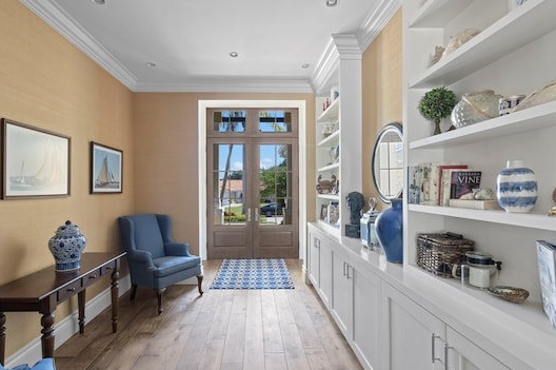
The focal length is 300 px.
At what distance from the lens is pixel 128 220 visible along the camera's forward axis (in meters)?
3.56

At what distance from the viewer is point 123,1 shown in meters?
2.45

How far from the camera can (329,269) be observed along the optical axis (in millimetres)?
3040

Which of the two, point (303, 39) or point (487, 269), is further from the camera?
point (303, 39)

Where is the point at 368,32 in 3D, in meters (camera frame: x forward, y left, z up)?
(2.93, -0.84, 1.43)

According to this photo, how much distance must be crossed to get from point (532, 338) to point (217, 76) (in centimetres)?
409

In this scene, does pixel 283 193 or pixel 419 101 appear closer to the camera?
pixel 419 101

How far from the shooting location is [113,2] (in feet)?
8.06

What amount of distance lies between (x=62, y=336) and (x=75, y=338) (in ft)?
0.41

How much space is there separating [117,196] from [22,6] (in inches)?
85.2

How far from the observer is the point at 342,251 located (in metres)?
2.57

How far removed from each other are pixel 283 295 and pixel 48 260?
2471 mm

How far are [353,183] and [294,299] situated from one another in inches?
60.7

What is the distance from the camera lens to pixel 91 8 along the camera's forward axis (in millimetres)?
2542

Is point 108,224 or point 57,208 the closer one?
point 57,208

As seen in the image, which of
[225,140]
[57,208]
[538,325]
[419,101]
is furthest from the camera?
[225,140]

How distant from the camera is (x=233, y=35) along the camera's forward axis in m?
3.06

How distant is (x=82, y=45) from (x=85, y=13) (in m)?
0.49

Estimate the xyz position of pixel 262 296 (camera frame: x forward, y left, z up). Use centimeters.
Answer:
(366, 19, -137)

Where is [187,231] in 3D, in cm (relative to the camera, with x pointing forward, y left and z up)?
(436, 133, -68)

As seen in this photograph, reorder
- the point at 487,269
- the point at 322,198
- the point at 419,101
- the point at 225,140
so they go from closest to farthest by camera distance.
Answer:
the point at 487,269
the point at 419,101
the point at 322,198
the point at 225,140

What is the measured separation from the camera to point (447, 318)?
1.21 m

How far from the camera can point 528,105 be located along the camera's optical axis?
1.14 m
